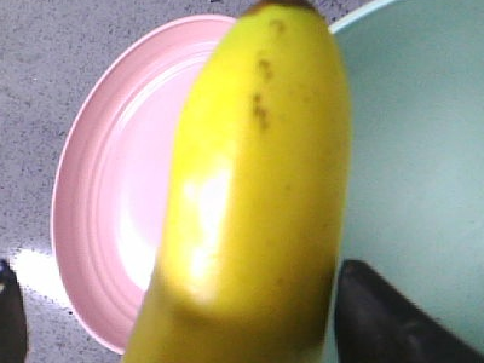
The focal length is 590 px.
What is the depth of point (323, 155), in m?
0.105
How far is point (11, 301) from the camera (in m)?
0.103
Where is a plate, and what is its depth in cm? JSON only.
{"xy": [114, 162], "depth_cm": 41.1}
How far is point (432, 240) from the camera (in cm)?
24.2
